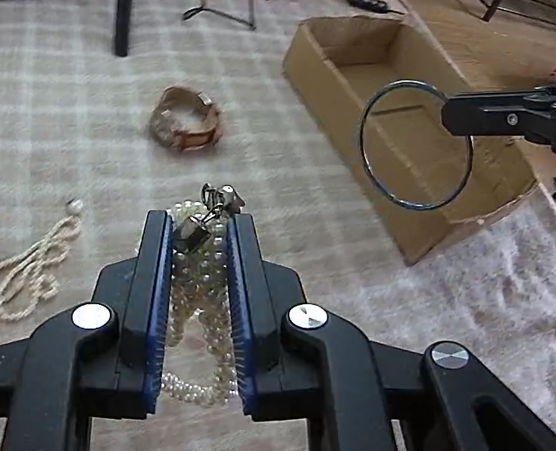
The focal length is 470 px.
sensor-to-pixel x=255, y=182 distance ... 38 centimeters
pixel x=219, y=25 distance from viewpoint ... 49 centimeters
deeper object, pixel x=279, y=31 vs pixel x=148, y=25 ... pixel x=279, y=31
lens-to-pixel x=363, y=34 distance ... 50 centimeters
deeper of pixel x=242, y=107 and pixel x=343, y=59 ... pixel x=343, y=59
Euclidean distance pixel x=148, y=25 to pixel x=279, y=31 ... 16 centimeters
